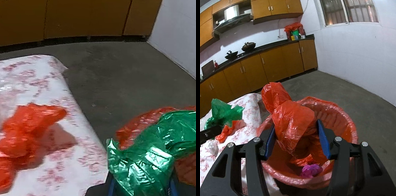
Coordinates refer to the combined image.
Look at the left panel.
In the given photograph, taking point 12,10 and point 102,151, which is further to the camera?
point 12,10

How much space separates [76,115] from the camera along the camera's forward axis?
0.324 metres

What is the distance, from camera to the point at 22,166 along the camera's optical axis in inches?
9.11

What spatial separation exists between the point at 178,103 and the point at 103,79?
549 millimetres

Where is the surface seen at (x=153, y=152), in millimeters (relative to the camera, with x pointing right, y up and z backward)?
(29, -30, -98)

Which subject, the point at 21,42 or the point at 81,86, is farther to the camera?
the point at 21,42

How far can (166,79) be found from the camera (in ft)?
4.935

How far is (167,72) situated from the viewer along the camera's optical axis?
1618mm

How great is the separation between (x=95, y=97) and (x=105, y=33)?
0.923 meters

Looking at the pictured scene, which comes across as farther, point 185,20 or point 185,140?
point 185,20

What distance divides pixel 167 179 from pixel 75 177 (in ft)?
0.537

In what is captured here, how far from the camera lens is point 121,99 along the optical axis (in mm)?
1209

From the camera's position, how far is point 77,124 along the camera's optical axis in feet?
0.995

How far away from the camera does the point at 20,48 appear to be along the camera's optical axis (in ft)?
5.291

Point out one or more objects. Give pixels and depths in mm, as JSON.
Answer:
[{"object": "crumpled green plastic bag", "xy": [159, 157], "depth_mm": 95}]

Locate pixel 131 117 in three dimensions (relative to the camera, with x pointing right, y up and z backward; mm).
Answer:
(191, -111, -1088)

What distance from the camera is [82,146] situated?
270 millimetres

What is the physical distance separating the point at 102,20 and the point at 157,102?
988 mm
